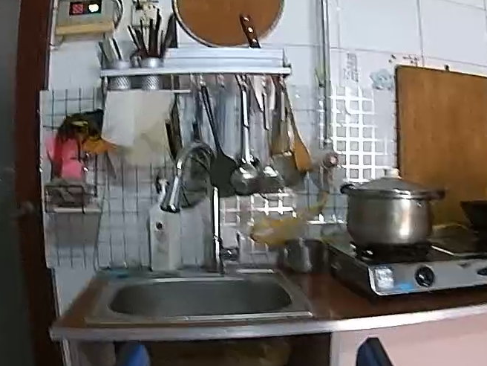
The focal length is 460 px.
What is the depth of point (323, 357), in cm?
102.6
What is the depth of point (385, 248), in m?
1.20
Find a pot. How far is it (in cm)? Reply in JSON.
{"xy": [390, 213], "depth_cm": 115.0}
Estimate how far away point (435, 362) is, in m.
1.09
